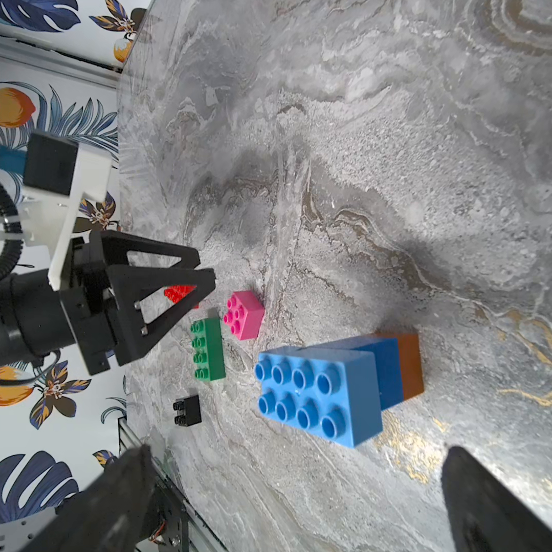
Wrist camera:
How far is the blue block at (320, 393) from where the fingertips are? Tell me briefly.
Measured at the fingertips, my distance to the blue block at (320, 393) is 4.8 centimetres.
